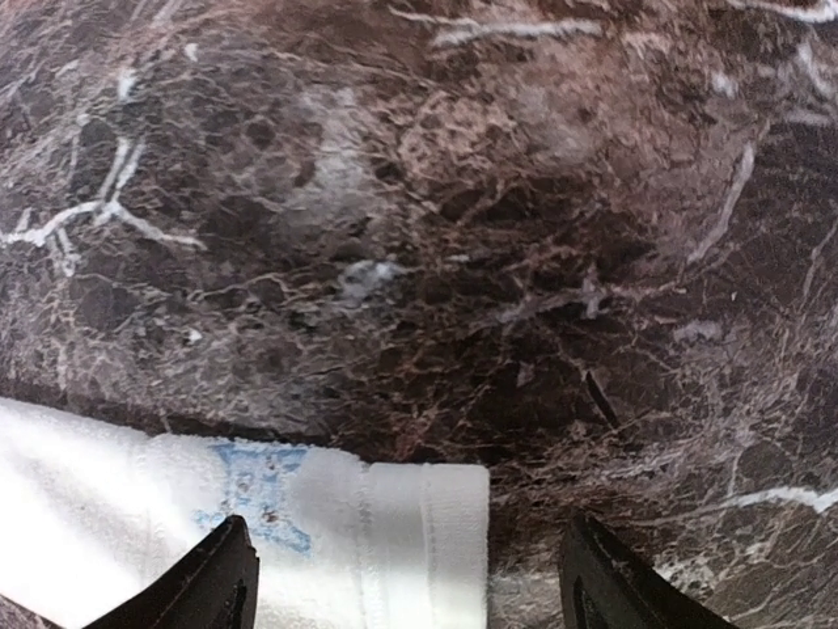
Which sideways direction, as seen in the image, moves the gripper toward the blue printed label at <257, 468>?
Left
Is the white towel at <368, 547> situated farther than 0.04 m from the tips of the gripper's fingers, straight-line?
No
